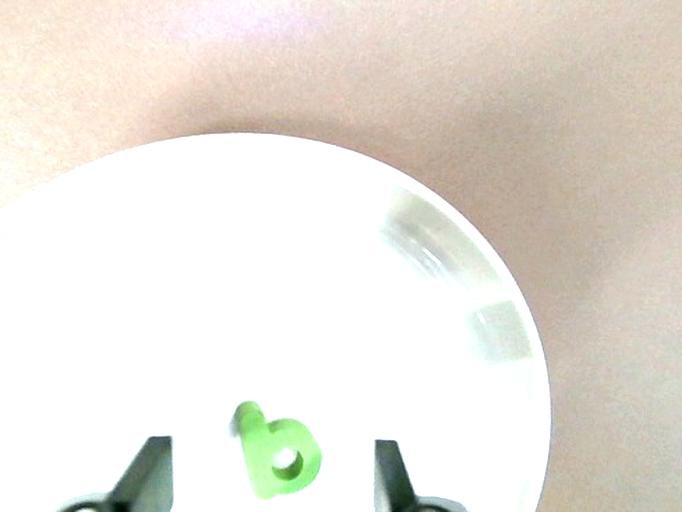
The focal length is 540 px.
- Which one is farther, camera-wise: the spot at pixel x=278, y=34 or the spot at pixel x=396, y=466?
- the spot at pixel x=278, y=34
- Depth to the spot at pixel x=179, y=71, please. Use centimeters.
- 15.6 cm
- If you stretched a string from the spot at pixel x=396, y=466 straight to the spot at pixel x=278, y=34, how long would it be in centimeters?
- 12.7 cm
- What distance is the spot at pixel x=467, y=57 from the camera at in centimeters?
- 17.9 cm
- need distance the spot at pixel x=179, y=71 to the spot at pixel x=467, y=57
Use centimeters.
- 9.2 cm
